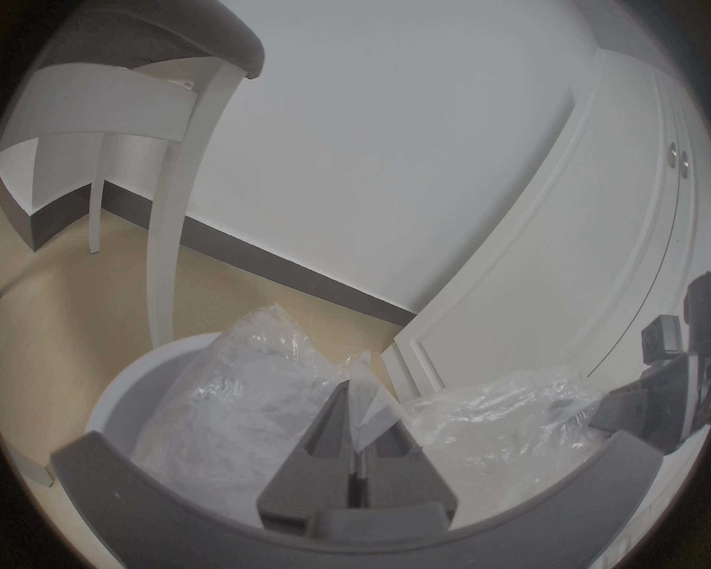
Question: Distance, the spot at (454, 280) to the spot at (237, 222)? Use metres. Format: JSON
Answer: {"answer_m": 0.631}

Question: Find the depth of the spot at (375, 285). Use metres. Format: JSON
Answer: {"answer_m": 0.735}

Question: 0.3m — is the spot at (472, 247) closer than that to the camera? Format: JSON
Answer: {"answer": false}

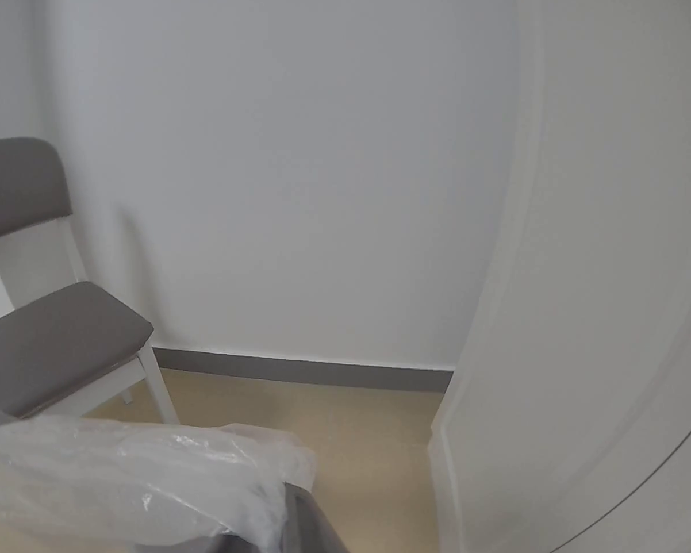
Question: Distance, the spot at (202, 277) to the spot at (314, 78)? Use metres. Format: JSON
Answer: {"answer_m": 0.552}

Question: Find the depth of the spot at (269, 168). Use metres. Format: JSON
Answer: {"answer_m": 0.643}

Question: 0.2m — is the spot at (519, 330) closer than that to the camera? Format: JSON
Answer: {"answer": false}

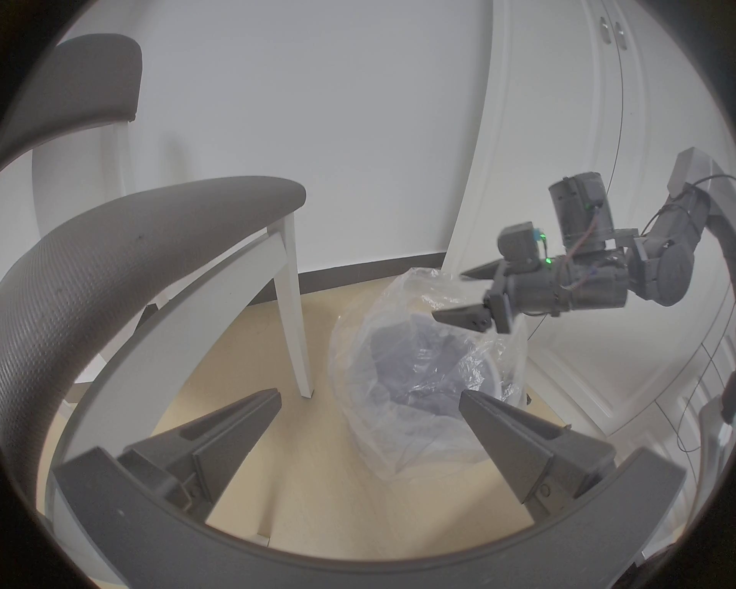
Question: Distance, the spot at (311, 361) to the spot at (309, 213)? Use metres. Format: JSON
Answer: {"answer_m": 0.448}

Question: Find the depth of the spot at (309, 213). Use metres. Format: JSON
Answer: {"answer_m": 0.590}

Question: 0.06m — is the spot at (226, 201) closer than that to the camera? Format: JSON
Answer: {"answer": false}

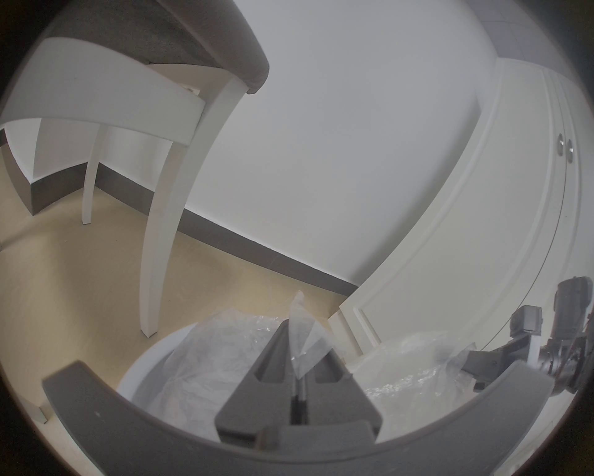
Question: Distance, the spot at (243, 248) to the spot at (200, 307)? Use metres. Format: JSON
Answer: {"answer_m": 0.290}

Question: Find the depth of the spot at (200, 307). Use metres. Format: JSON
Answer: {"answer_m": 0.343}

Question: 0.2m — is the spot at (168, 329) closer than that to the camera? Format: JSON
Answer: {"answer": false}

